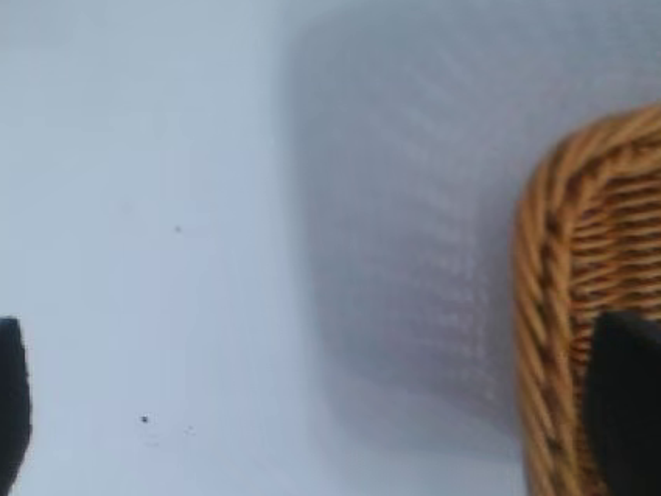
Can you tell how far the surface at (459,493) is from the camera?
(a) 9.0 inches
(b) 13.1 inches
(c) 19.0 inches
b
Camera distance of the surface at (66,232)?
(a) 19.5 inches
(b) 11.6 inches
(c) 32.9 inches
b
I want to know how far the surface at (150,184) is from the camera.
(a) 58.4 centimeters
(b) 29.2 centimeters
b
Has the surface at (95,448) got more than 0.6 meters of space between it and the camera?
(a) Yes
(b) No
b
